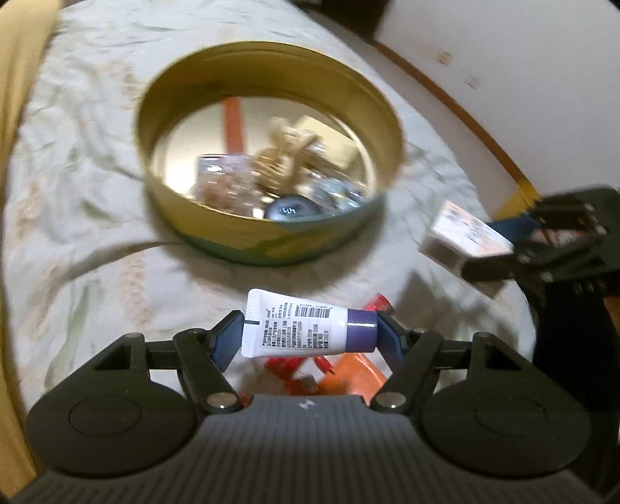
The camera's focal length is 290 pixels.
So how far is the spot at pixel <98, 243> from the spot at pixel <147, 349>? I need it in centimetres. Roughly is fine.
Around 19 centimetres.
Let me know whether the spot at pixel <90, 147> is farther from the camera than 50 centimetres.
no
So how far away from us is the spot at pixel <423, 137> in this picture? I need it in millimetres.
About 409 millimetres.
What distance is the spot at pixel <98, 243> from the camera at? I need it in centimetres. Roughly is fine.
It's about 21 centimetres away.
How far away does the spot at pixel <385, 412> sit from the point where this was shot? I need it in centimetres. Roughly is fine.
Roughly 6 centimetres from the viewpoint.
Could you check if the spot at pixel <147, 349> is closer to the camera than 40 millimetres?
no
